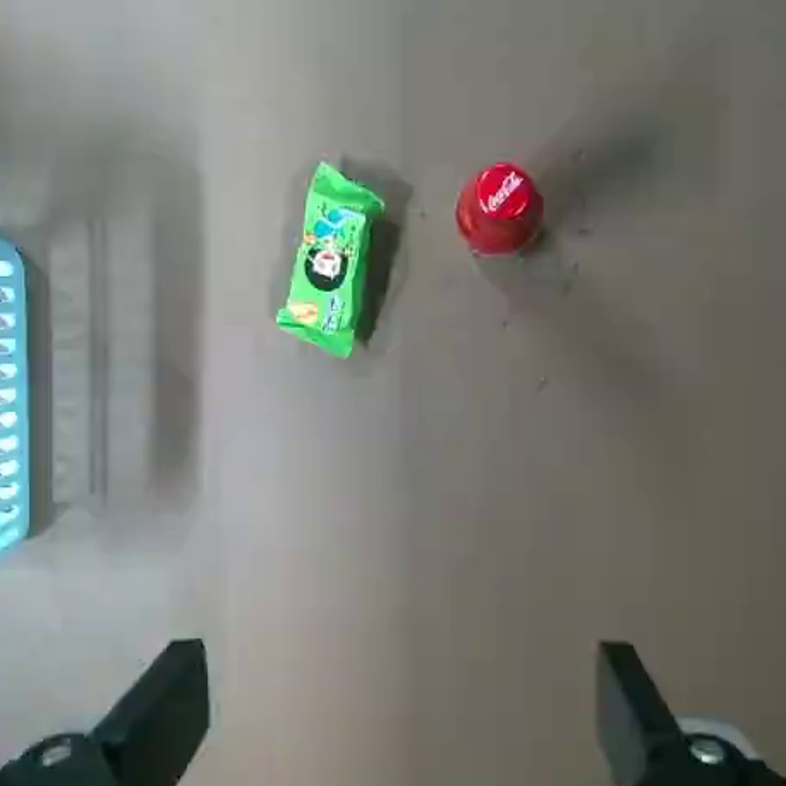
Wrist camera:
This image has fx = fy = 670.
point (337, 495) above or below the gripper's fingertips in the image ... above
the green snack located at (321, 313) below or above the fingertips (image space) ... above
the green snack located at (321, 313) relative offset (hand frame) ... left 8.2 cm, up 9.0 cm, forward 34.3 cm
